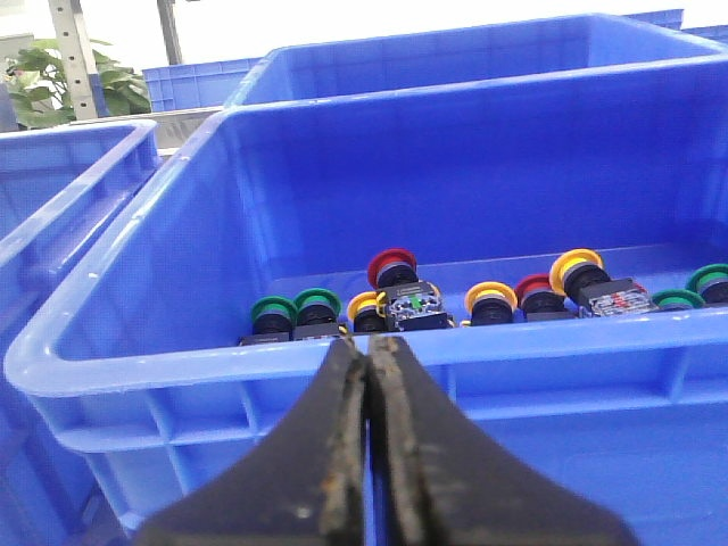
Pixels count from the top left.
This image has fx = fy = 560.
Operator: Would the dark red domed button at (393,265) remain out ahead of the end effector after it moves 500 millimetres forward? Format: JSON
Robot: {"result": false}
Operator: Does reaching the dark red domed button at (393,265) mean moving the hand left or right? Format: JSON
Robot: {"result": "right"}
